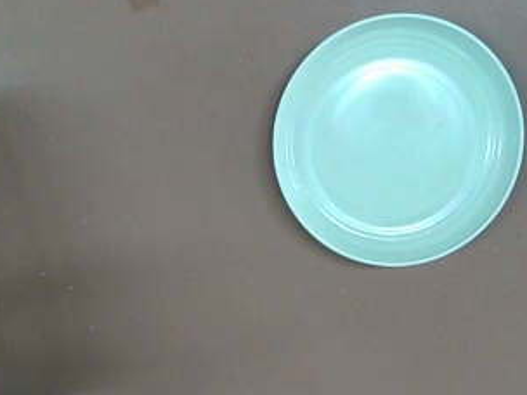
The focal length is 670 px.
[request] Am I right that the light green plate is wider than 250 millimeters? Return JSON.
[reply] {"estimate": false}
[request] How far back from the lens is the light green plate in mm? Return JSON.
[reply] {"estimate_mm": 547}
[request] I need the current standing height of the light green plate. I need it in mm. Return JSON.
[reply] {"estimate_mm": 17}
